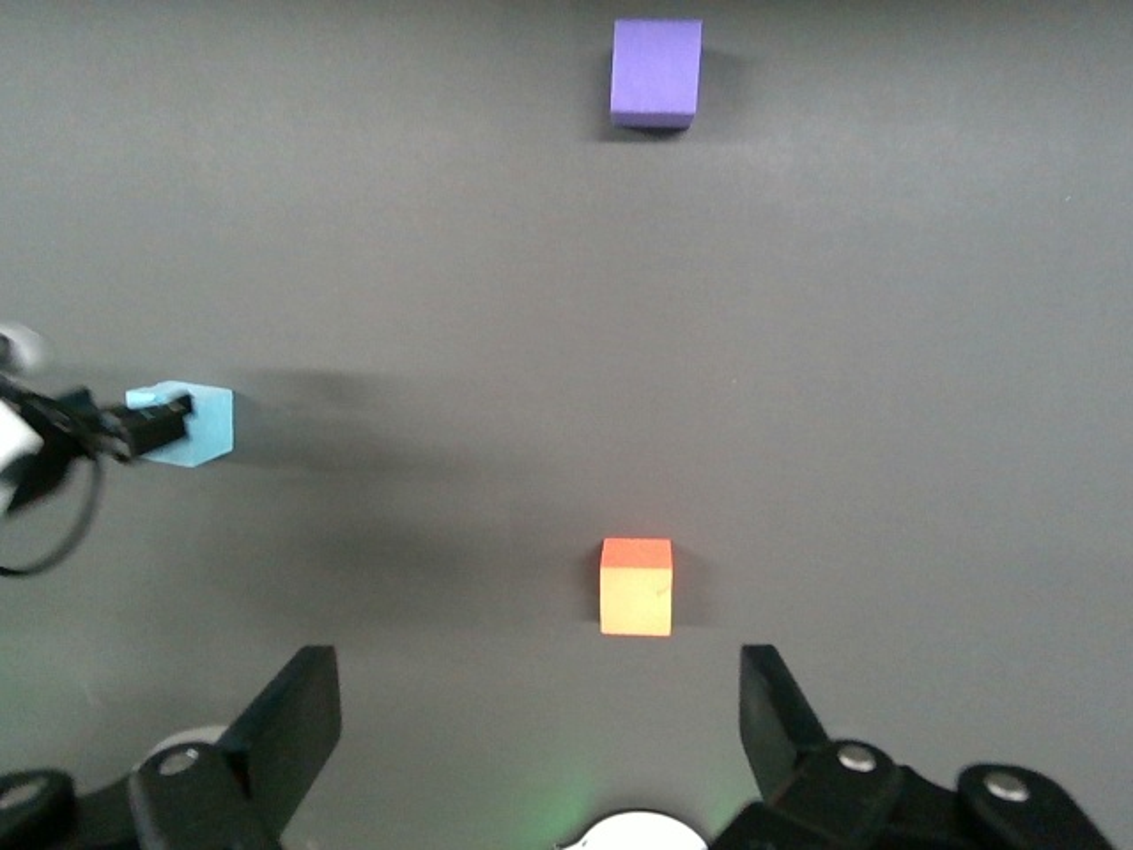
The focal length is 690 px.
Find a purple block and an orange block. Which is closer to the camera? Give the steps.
Purple block: pixel (657, 69), depth ≈ 48.1 cm
Orange block: pixel (634, 583), depth ≈ 57.4 cm
Compare the depths: 48.1 < 57.4
Closer to the camera: purple block
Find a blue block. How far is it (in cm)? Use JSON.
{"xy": [193, 425], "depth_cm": 58.6}
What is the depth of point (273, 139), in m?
0.57
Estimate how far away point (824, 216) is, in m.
0.55
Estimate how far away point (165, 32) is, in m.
0.56
